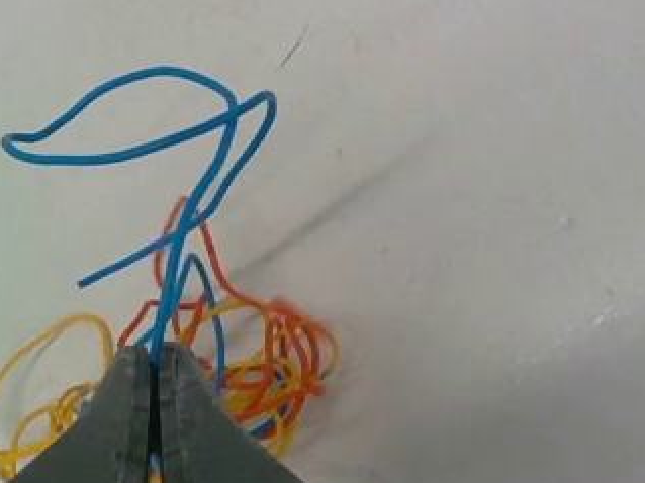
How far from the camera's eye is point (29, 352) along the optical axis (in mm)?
277

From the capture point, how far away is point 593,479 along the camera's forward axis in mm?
204

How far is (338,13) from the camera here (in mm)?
253

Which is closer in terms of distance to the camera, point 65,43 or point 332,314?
point 332,314

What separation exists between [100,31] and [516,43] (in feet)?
0.45

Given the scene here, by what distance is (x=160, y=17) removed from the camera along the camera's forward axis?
280 mm

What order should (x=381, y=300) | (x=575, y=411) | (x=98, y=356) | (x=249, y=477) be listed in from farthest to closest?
1. (x=98, y=356)
2. (x=381, y=300)
3. (x=575, y=411)
4. (x=249, y=477)

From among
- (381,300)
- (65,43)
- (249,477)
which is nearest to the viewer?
(249,477)

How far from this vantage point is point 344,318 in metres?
0.23

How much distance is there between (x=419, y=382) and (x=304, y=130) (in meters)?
0.08

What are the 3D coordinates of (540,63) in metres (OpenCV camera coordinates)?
(0.052, -0.043, 0.227)

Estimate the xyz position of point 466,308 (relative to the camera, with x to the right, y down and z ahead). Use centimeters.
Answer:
(3.4, 1.6, 22.3)

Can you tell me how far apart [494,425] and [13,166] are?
0.599ft

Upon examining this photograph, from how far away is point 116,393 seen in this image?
0.375ft

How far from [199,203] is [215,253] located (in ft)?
0.06

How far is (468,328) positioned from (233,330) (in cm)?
6.6

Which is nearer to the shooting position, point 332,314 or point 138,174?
point 332,314

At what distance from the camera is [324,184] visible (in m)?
0.24

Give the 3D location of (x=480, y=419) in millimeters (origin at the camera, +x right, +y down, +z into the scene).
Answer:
(36, 42, 216)

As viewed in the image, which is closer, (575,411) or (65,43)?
(575,411)

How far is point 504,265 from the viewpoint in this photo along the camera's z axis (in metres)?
0.22

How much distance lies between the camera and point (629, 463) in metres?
0.20

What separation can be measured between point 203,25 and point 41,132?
7.0 cm
